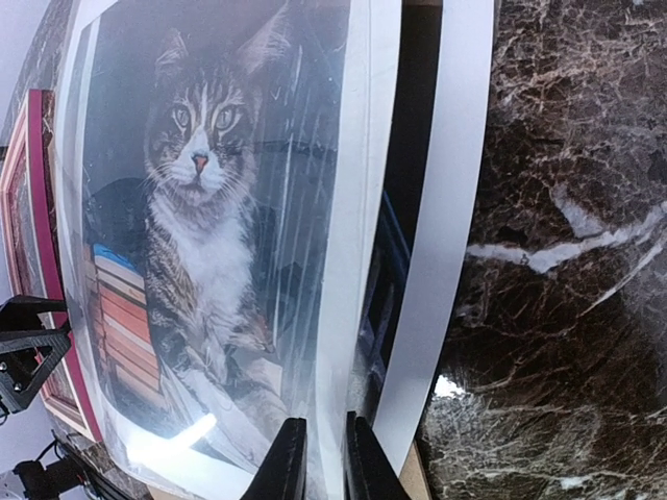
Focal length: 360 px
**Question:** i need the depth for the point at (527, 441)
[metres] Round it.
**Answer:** 0.10

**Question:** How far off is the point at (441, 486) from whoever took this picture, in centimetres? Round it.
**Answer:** 12

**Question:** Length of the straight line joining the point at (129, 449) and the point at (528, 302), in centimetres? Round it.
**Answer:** 33

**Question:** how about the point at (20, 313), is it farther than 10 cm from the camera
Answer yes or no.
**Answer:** Yes.

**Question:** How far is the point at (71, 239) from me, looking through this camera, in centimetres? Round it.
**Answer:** 26

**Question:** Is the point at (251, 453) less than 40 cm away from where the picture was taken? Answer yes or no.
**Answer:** Yes.

